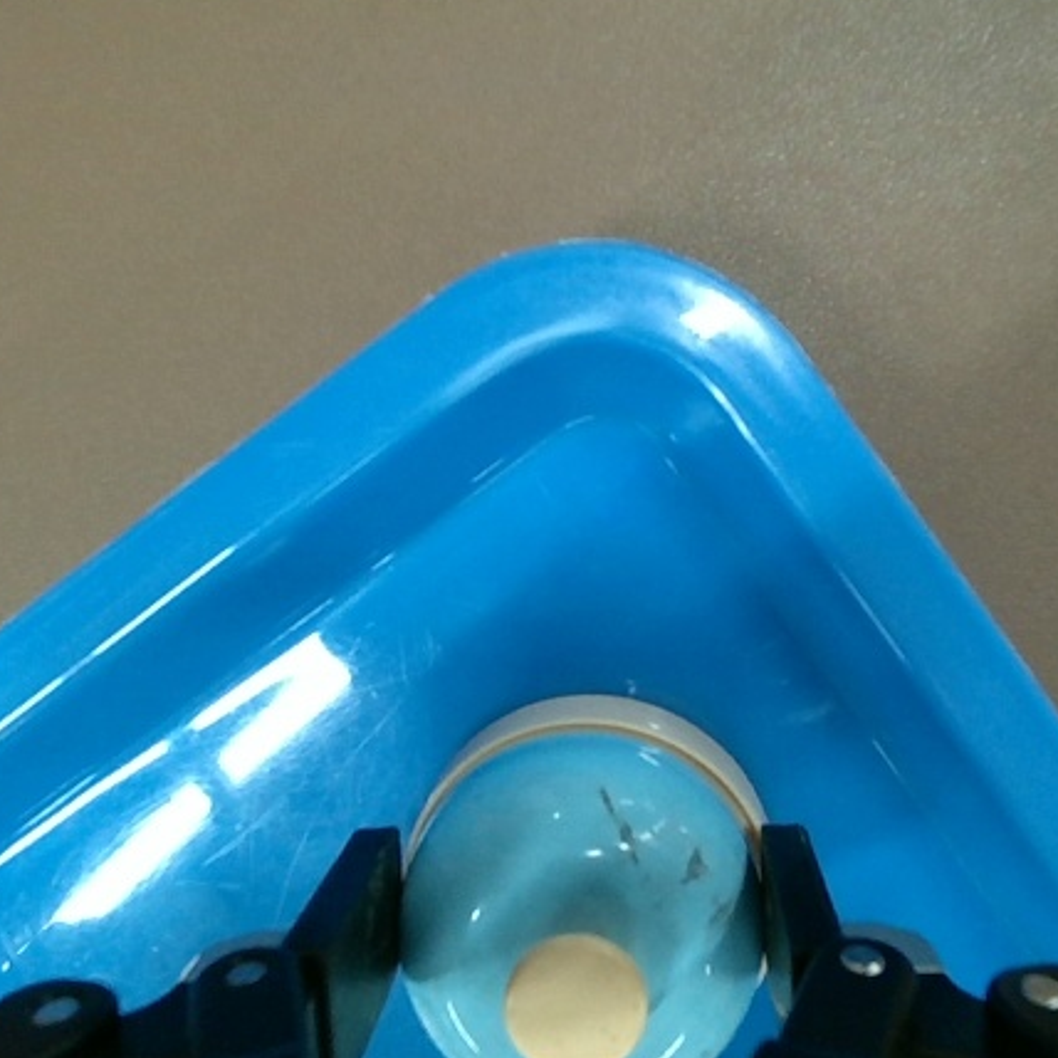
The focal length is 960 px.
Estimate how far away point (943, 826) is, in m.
0.166
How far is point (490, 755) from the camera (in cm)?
14.5
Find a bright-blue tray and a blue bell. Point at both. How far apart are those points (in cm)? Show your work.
Bright-blue tray: pixel (661, 295), depth ≈ 13.2 cm
Blue bell: pixel (579, 876), depth ≈ 12.8 cm
Difference across the image ≈ 8.0 cm
Depth difference = 13.2 - 12.8 = 0.4 cm
Total distance = √(difference across the image² + depth difference²) = √(8.0² + 0.4²) = 8.0 cm
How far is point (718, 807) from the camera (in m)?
0.139
